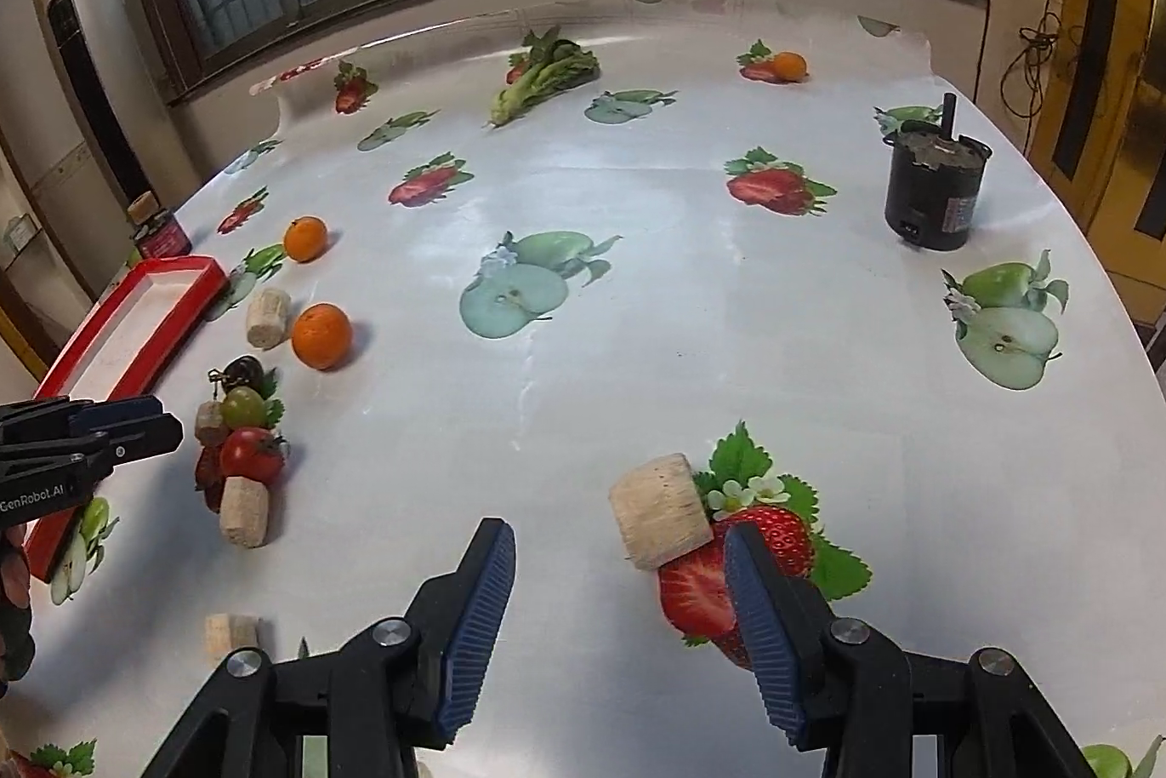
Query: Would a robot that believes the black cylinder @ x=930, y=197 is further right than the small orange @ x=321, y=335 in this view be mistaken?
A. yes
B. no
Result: B
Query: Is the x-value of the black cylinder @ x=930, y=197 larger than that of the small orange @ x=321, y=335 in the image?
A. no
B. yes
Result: B
